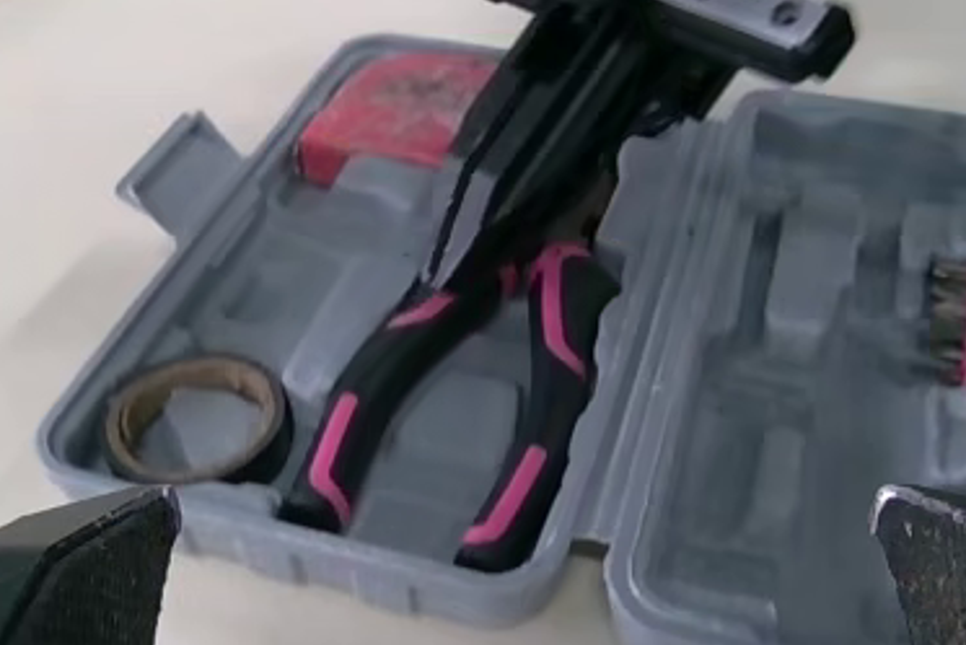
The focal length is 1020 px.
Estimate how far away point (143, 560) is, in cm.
9.2
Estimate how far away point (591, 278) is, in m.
0.259
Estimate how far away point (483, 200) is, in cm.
24.2
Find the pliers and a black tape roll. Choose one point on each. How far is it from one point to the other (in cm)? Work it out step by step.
Pliers: pixel (555, 268), depth ≈ 25.8 cm
Black tape roll: pixel (141, 397), depth ≈ 24.2 cm
Difference in the image plane ≈ 10.6 cm
Depth difference = 25.8 - 24.2 = 1.6 cm
Straight-line distance = sqrt(difference in the image plane^2 + depth difference^2) = sqrt(10.6^2 + 1.6^2) = 10.7 cm
